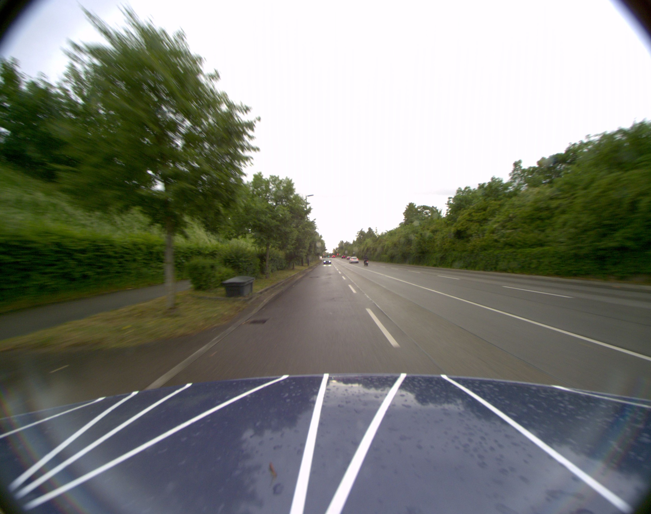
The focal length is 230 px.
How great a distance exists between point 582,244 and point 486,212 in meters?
11.0

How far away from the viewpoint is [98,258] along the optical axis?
7580mm

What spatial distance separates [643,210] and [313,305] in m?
12.1

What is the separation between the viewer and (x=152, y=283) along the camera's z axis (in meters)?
9.83

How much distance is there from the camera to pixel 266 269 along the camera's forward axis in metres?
13.7

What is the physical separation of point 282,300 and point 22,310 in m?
6.78

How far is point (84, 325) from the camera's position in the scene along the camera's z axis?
475 centimetres

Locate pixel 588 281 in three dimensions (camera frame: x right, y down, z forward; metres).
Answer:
(11.52, 0.96, 10.07)

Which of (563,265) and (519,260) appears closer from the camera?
(563,265)

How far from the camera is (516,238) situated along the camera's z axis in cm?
1461

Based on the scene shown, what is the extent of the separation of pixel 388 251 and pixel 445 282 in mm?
29894

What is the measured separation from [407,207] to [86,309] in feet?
265

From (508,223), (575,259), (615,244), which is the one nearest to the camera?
(615,244)

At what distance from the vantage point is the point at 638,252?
336 inches

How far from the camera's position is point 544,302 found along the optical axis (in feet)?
24.5

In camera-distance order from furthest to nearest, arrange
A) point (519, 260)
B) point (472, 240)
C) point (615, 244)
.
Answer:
point (472, 240)
point (519, 260)
point (615, 244)

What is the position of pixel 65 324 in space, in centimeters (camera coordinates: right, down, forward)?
(-555, 138, 486)

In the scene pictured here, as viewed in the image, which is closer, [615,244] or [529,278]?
[615,244]

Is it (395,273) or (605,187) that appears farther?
(395,273)

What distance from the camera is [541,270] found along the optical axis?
12.3 metres

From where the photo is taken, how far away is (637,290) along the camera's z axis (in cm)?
809

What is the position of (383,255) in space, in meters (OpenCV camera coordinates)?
(12.31, -0.96, 49.24)

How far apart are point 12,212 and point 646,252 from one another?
24.1 m
